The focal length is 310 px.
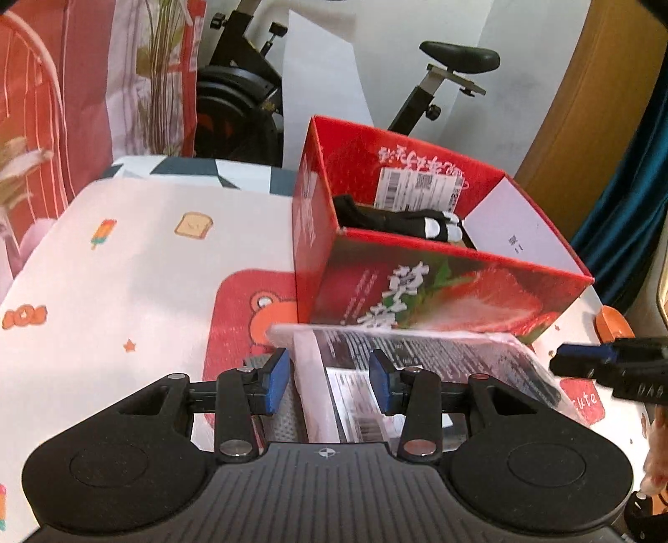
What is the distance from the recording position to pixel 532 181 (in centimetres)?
66.8

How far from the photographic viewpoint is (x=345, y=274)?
0.212m

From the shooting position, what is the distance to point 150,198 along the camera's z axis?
0.363 m

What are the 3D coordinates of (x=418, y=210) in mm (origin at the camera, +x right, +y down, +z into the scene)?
(123, -98, 407)

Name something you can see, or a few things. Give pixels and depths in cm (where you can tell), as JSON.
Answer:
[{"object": "exercise bike", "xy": [455, 59], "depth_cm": 67.7}, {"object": "flat plastic-wrapped packet", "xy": [439, 355]}, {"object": "red printed bag", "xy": [84, 84]}, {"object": "patterned tablecloth", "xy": [125, 272], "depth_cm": 27.6}, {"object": "red strawberry box", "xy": [459, 293], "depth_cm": 24.0}, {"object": "red bear mat", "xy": [238, 334], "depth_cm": 26.7}]

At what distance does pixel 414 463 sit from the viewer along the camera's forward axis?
5.6 cm

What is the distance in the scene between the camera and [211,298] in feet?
0.936

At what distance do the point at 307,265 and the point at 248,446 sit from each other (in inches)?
8.19

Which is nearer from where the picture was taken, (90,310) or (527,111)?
(90,310)

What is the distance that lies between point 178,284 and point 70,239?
171 mm

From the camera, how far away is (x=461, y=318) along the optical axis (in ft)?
0.886

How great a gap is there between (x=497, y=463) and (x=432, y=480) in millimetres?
15

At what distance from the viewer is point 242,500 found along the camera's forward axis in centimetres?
4.4

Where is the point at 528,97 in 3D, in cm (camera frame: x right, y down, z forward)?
(58.0, -53.6, 64.9)

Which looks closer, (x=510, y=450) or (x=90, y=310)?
(x=510, y=450)

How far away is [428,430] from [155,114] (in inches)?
27.27

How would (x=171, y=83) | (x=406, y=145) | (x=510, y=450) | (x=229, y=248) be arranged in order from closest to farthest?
(x=510, y=450), (x=229, y=248), (x=406, y=145), (x=171, y=83)

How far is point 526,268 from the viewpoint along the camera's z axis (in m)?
0.227
